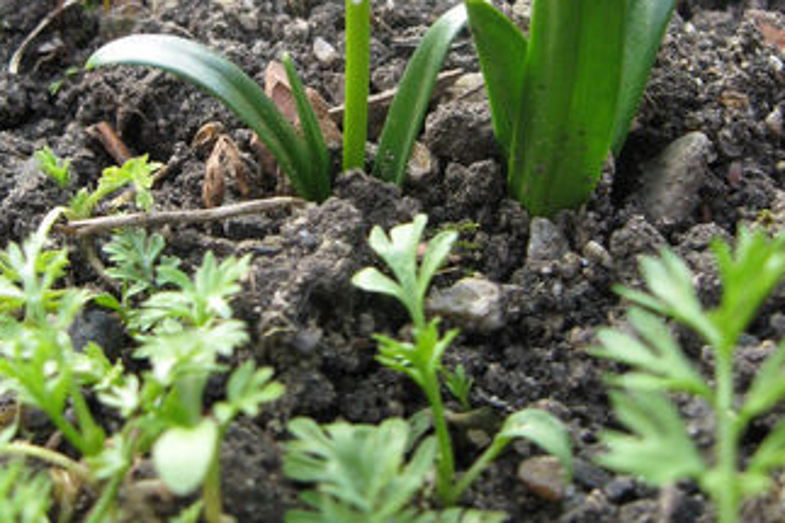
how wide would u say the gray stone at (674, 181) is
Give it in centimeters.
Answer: 0.8 cm.
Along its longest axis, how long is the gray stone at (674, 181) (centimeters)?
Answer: 1.3 cm.
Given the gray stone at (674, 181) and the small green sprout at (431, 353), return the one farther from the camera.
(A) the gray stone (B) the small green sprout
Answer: A
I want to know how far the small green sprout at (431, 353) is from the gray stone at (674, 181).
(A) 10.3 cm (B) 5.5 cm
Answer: B
